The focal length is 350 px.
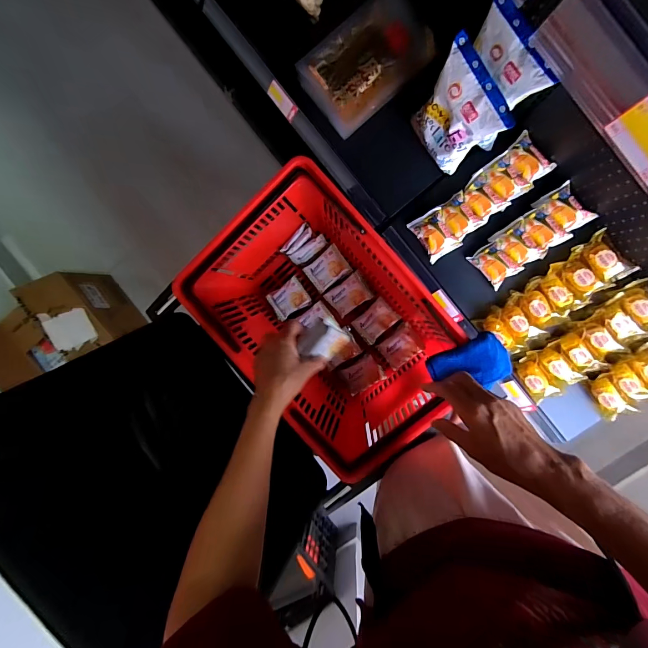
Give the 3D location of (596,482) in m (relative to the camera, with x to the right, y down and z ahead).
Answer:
(0.259, 0.151, 0.329)

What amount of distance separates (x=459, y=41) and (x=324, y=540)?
146.4 cm

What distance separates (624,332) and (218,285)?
0.935 meters

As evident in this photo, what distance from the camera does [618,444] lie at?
1314 millimetres

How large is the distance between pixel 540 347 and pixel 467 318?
0.188 meters

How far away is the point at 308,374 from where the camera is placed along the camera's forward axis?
20.07 inches

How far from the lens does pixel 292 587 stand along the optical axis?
111.7 cm

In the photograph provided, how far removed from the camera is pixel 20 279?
154.2cm

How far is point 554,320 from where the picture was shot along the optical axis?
80.4 cm

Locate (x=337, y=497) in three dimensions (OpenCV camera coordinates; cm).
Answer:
(2.7, 34.7, 69.0)

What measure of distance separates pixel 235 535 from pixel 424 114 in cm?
81.4

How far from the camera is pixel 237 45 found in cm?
81.6

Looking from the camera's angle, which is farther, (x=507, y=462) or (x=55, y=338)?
(x=55, y=338)

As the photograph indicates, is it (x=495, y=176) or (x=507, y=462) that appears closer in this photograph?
(x=507, y=462)

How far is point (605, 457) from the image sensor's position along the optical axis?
1354mm

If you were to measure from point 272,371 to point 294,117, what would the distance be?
671 mm

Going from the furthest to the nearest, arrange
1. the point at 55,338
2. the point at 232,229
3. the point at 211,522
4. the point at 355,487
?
the point at 55,338, the point at 355,487, the point at 232,229, the point at 211,522

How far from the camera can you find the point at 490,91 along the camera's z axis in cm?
60.2

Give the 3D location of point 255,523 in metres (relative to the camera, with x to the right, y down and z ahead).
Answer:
(-0.078, 0.227, 0.394)

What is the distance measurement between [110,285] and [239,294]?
89.9 centimetres

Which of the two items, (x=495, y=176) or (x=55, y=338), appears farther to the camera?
(x=55, y=338)

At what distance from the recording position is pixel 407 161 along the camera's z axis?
33.28 inches

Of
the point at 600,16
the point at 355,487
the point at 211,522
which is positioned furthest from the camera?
the point at 355,487
